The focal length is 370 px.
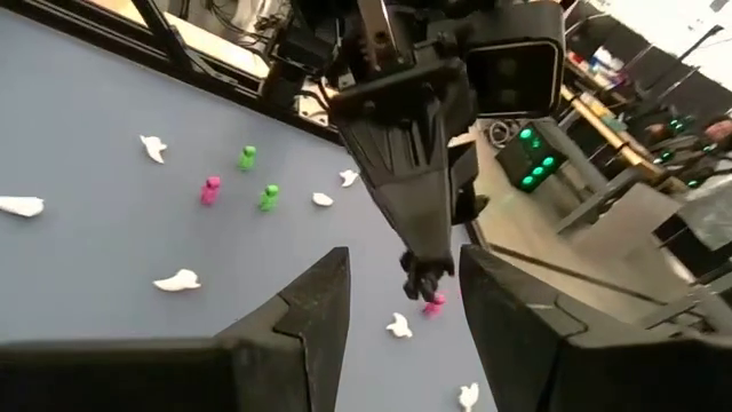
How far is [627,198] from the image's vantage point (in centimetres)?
284.5

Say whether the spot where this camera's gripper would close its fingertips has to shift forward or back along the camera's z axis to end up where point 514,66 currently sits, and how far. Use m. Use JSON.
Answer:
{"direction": "forward", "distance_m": 0.071}

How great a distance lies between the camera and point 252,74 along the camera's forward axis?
606 mm

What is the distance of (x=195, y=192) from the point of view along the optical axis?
1.323ft

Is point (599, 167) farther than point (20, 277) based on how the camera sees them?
Yes

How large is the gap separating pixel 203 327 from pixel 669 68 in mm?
4477

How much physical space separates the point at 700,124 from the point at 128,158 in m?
4.291

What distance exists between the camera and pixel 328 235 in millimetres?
467

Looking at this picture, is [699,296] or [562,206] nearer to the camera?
[699,296]

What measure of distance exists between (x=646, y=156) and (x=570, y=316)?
141.50 inches

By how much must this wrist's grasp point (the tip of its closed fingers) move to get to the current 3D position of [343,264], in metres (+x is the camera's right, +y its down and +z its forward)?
(-0.016, -0.003, -0.014)

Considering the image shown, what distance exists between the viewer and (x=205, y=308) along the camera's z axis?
12.69 inches

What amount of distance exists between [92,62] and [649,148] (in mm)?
3797

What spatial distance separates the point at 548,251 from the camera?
284.7cm

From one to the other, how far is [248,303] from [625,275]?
3.820m

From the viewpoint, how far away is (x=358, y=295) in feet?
1.389

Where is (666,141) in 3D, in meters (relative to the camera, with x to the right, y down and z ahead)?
(2.555, -0.537, 3.126)

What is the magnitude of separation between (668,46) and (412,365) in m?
4.440

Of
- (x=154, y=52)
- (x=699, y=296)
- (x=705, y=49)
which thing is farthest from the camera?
(x=705, y=49)

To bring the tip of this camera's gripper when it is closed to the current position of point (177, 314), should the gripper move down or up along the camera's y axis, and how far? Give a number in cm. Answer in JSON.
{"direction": "down", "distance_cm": 7.2}

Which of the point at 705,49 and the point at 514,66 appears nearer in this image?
the point at 514,66

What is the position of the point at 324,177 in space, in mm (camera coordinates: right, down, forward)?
(-59, -39, 545)

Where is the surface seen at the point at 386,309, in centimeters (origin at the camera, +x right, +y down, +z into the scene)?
(2.5, 12.1, 43.2)

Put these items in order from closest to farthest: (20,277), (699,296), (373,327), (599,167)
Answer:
(20,277) < (373,327) < (699,296) < (599,167)

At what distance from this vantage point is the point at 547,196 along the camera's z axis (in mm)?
3713

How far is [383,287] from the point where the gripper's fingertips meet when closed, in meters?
0.354

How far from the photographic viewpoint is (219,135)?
1.602 feet
